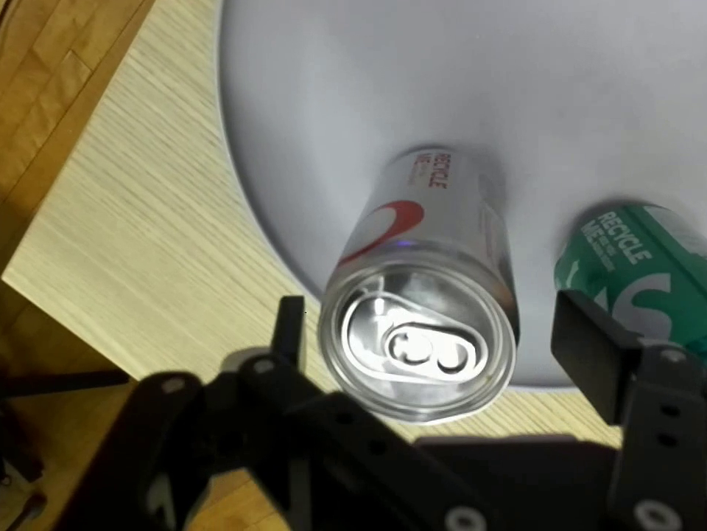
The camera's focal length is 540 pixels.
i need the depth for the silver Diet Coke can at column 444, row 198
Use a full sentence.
Looking through the camera, the silver Diet Coke can at column 444, row 198 is about 170 millimeters away.

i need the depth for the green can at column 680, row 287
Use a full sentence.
Looking through the camera, the green can at column 680, row 287 is about 165 millimeters away.

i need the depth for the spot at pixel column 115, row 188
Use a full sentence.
Looking through the camera, the spot at pixel column 115, row 188 is about 262 millimeters away.

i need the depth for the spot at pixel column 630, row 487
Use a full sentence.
Looking through the camera, the spot at pixel column 630, row 487 is about 76 millimeters away.

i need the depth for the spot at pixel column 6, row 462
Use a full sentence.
Looking through the camera, the spot at pixel column 6, row 462 is about 1468 millimeters away.

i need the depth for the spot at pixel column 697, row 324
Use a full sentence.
Looking through the camera, the spot at pixel column 697, row 324 is about 151 millimeters away.

